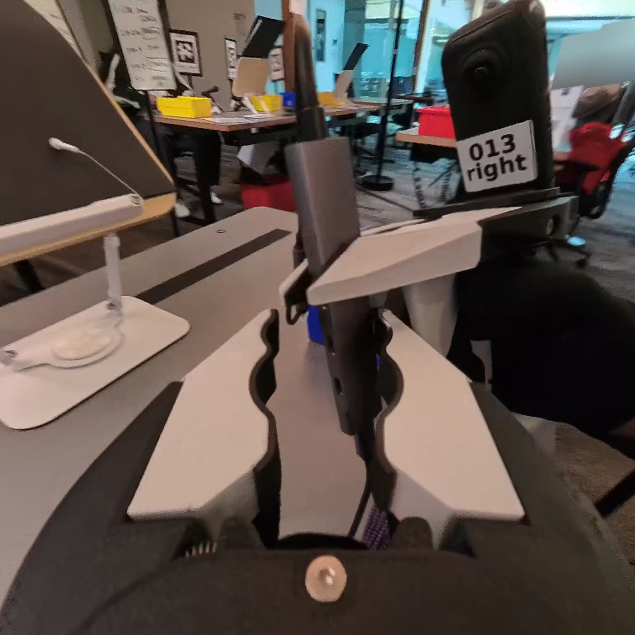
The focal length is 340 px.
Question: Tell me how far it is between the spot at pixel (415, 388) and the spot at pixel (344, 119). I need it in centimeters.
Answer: The distance is about 396.2cm.

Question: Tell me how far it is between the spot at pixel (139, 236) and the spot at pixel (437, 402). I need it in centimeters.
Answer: The distance is about 290.9cm.

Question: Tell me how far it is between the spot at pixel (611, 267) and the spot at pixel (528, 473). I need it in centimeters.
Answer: The distance is about 314.8cm.

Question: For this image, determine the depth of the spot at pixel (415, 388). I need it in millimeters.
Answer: I'd estimate 87mm.

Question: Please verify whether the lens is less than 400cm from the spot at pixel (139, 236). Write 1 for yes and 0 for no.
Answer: 1

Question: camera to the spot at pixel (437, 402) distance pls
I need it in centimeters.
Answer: About 8.3cm from the camera.

